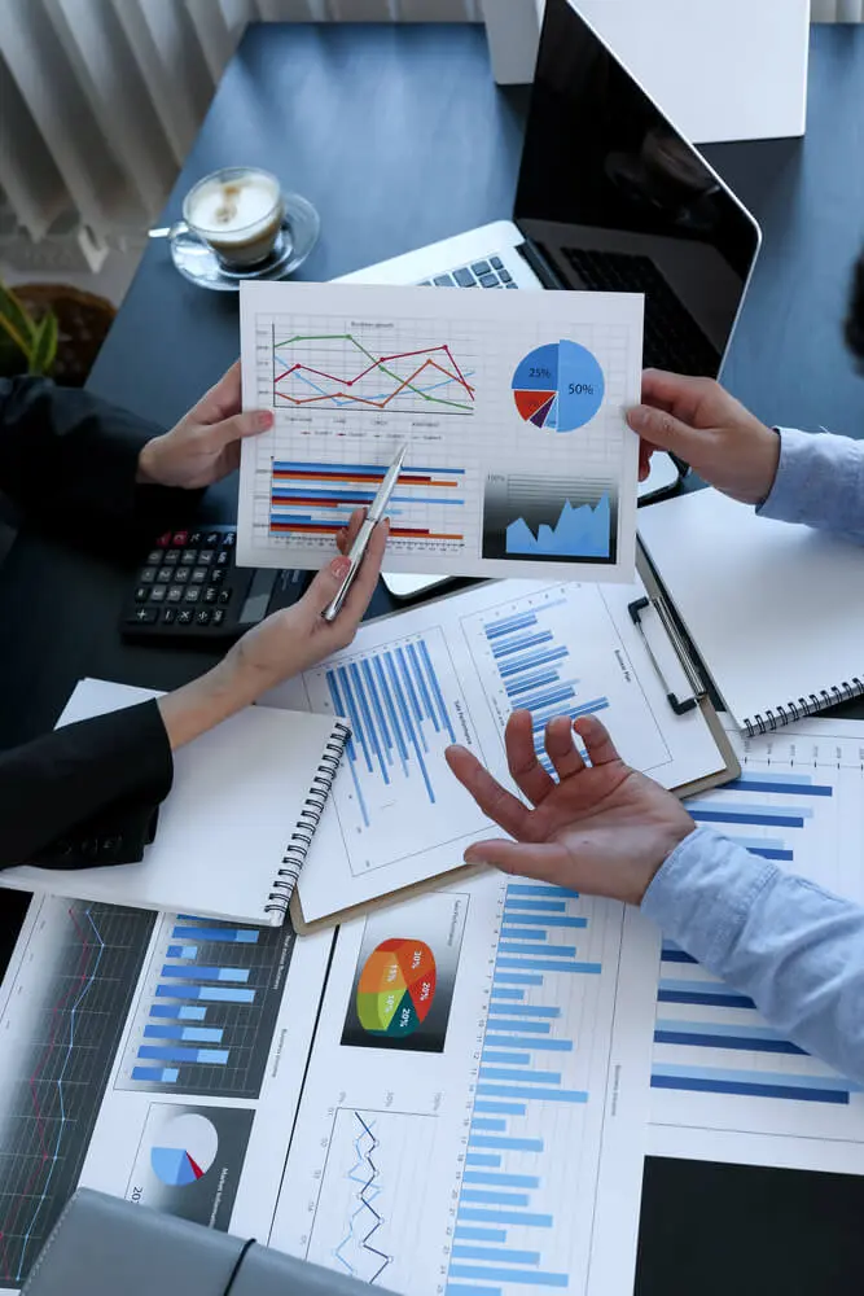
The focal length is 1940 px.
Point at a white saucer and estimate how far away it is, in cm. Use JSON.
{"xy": [268, 268], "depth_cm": 154.4}
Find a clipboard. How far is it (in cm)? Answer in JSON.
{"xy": [678, 700], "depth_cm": 129.4}
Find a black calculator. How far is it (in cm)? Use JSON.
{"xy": [204, 590], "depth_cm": 137.6}
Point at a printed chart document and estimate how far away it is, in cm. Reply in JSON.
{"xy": [473, 709], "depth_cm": 131.7}
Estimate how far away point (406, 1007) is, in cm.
122.1
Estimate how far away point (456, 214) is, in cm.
156.3
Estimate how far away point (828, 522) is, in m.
1.326
